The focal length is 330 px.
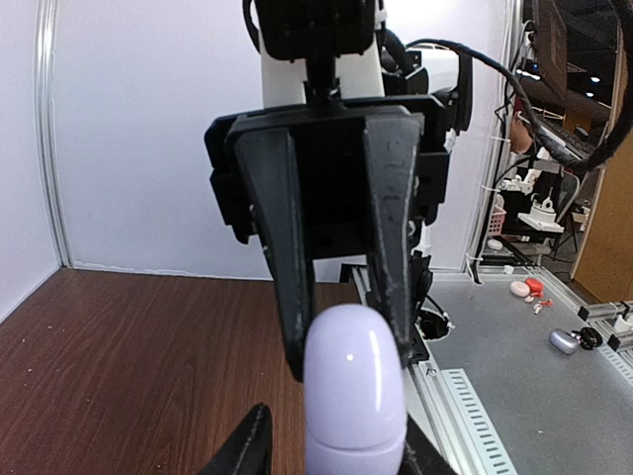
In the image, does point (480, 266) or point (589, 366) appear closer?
point (589, 366)

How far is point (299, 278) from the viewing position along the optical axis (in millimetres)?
86

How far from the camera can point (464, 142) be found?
0.65 metres

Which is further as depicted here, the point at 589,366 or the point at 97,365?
the point at 589,366

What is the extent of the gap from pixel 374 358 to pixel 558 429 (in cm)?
47.0

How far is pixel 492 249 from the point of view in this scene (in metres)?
0.92

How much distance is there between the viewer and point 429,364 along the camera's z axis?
0.47m

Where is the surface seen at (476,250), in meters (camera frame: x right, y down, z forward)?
(0.358, 0.007, 0.736)

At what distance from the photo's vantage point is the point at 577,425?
33.5cm

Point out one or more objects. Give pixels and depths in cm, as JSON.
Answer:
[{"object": "case", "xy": [354, 386], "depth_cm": 5.9}]

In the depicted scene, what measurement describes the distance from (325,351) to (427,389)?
16.71 inches

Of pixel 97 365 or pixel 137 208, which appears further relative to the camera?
pixel 137 208

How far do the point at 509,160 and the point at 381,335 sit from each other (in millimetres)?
730

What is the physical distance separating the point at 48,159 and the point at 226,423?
0.70 metres

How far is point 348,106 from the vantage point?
13.2 cm

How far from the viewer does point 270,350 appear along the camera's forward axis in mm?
484

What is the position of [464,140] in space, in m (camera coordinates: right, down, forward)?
(0.298, -0.231, 0.647)

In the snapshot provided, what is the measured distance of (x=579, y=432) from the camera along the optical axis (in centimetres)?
32.2
